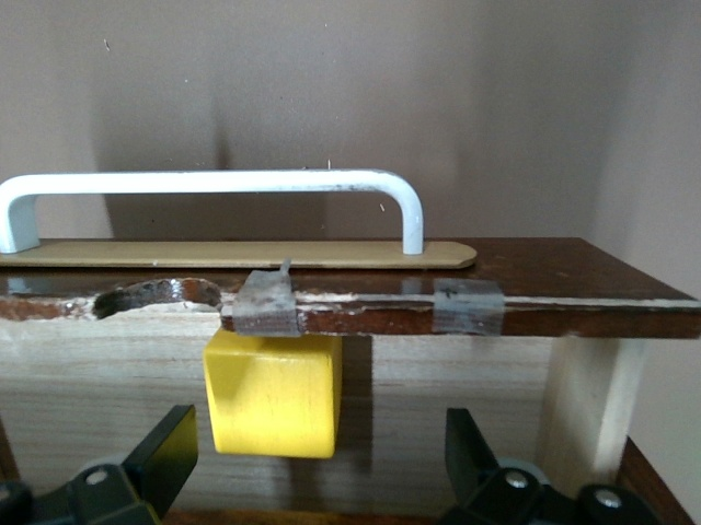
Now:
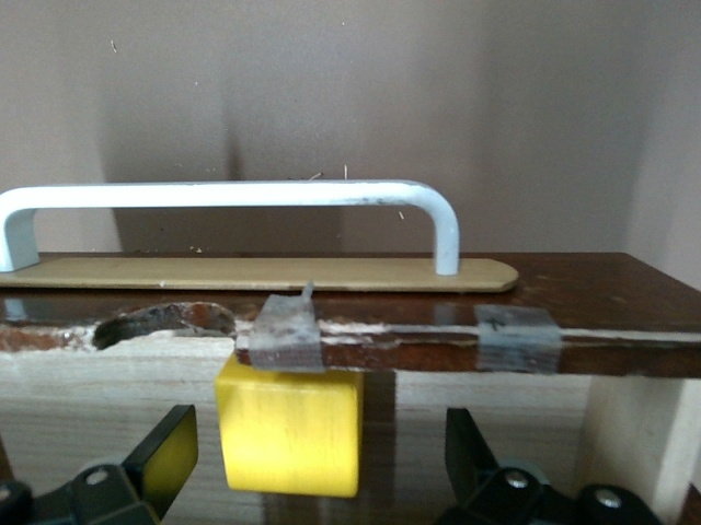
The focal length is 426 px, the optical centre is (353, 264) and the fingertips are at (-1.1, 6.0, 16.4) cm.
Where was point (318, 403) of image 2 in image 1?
[297, 370]
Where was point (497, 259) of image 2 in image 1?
[461, 242]
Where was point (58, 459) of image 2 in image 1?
[55, 436]
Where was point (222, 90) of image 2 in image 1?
[211, 87]
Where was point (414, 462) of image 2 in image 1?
[390, 434]
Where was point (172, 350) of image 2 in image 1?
[163, 330]
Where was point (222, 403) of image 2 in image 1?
[209, 371]
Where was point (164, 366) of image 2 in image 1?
[156, 346]
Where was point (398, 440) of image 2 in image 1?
[375, 413]
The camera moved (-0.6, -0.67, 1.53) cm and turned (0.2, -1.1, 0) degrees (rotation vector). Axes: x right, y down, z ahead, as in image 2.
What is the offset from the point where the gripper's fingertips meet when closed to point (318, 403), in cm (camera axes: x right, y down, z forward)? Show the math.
Match in image 1: (297, 370)
Lens distortion: small
Corrected for the turn = (297, 370) rotated by (-0.2, 1.1, 0) degrees = (305, 371)
Disparity in y = 371 - 403 = -32 px
Pixels from centre = 371 - 264 = 107 px
Depth = (focal length * move down - pixels from centre * move ahead) / disparity = (426 * (-0.67) - 107 * 1.53) / (-32) = (-285.42 - 163.71) / (-32) = -449.13 / (-32) = 14.0 cm
Right of the camera = (x - centre x) * depth / focal length = (318 - 353) * 14.0 / 426 = -1.2 cm
Down from the camera = (y - centre y) * depth / focal length = (403 - 264) * 14.0 / 426 = 4.6 cm
Offset = (right, down, depth) - fingertips = (-1.2, 4.6, 14.0) - (-1.1, 6.0, 16.4) = (-0.1, -1.4, -2.4) cm
Between the fingers? maybe
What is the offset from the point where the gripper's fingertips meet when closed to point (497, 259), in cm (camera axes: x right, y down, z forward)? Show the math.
Match in image 1: (461, 242)
Lens distortion: small
Corrected for the turn = (461, 242) rotated by (-0.2, 1.1, 0) degrees = (470, 243)
Disparity in x = 470 - 497 = -27 px
Pixels from centre = 470 - 353 = 117 px
Depth = (focal length * move right - pixels from centre * move ahead) / disparity = (426 * (-0.6) - 117 * 1.53) / (-27) = (-255.6 - 179.01) / (-27) = -434.61 / (-27) = 16.1 cm
Right of the camera = (x - centre x) * depth / focal length = (497 - 353) * 16.1 / 426 = 5.4 cm
Down from the camera = (y - centre y) * depth / focal length = (259 - 264) * 16.1 / 426 = -0.2 cm
Offset = (right, down, depth) - fingertips = (5.4, -0.2, 16.1) - (-1.1, 6.0, 16.4) = (6.5, -6.2, -0.3) cm
Between the fingers? no
